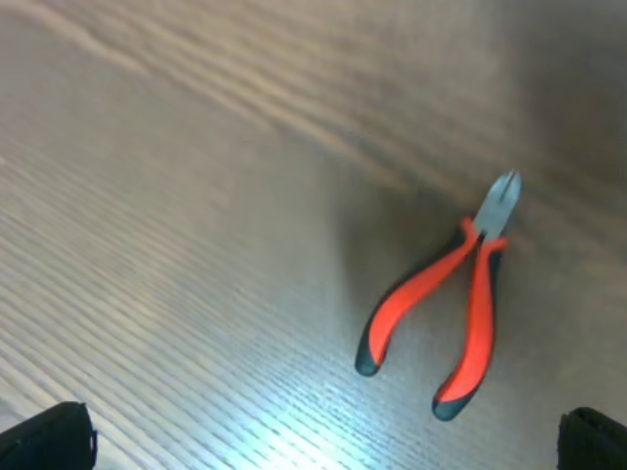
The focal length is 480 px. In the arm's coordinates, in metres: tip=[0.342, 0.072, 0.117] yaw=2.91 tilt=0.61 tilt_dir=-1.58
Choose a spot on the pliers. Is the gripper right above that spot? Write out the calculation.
Pliers: pixel (481, 227)
Going straight down, the gripper lands at: (365, 377)
Error right in the image ≈ 0.050 m
Error up in the image ≈ 0.065 m
Image right, in the arm's axes = (cos(yaw), sin(yaw)) = (cos(2.91), sin(2.91)) = (-0.973, 0.230)
Image up, in the arm's axes = (-sin(yaw), cos(yaw)) = (-0.230, -0.973)
Move = error right × image right + error up × image up = 0.050 × (-0.973, 0.230) + 0.065 × (-0.230, -0.973) = (-0.064, -0.052) m
New position = tip + move = (0.342, 0.072) + (-0.064, -0.052) = (0.278, 0.020) m
Length of the move = √((-0.064)² + (-0.052)²) = 0.082 m
Lined up (within 0.02 m)? 0.082 ≥ 0.02, so no
